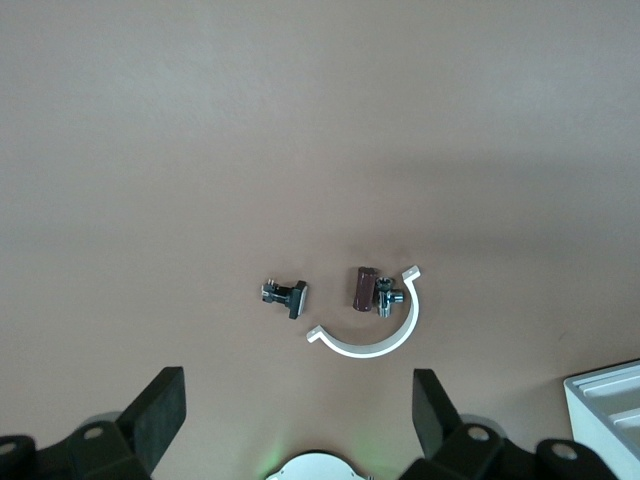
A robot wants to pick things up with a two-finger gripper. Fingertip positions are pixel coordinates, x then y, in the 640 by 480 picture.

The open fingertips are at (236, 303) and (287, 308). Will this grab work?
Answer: No

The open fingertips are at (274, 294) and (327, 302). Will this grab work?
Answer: No

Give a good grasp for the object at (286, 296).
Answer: [[258, 294], [309, 300]]

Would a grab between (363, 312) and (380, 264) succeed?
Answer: Yes

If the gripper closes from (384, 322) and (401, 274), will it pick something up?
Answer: No

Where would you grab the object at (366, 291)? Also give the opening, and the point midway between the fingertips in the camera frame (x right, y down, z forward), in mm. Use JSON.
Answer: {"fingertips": [[368, 263], [375, 316]], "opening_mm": 88, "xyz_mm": [73, 70, 581]}

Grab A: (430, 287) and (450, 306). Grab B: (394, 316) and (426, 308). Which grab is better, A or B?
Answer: B

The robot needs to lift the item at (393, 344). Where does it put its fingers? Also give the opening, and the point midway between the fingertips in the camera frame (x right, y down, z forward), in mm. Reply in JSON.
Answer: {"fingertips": [[388, 319], [406, 349]], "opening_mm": 61, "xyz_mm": [116, 141, 604]}

